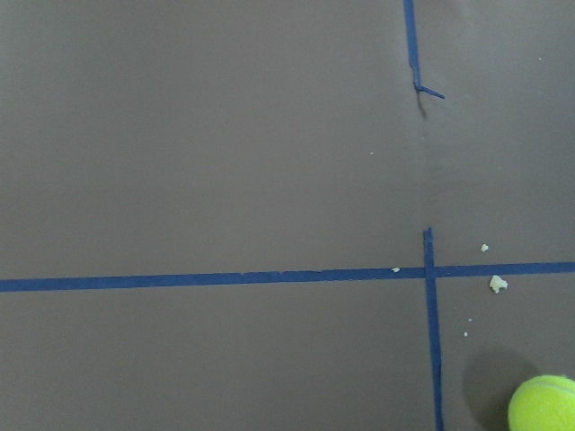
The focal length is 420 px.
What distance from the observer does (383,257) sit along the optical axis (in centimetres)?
37.5

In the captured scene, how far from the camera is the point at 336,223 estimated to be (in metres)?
0.377

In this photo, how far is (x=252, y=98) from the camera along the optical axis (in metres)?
0.390

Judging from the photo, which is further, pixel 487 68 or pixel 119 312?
pixel 487 68

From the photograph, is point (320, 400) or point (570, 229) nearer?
point (320, 400)

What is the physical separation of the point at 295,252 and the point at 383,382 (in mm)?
134

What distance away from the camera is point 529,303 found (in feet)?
1.243

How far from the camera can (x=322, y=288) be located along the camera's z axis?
0.367 meters

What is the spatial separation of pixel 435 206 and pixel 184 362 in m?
0.261

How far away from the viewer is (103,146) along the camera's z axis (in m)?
0.372

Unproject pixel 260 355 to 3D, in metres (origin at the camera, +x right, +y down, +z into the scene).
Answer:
(-0.022, 0.117, 0.354)

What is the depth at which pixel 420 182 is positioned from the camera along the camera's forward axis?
1.277 feet

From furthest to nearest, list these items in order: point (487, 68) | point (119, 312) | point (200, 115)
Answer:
1. point (487, 68)
2. point (200, 115)
3. point (119, 312)

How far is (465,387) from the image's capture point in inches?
14.27

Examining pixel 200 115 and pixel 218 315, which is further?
pixel 200 115

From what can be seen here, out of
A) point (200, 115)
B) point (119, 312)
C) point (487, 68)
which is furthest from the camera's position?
point (487, 68)

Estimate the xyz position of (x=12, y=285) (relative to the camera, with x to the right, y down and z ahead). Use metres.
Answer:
(-0.230, 0.057, 0.347)

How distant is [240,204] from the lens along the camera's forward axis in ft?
1.225

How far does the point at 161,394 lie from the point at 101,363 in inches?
2.18

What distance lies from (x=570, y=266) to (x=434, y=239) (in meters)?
0.133

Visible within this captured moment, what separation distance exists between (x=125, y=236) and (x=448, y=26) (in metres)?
0.371

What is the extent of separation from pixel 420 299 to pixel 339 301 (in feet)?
0.239

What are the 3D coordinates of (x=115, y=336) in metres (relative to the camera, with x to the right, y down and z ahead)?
(-0.143, 0.099, 0.347)
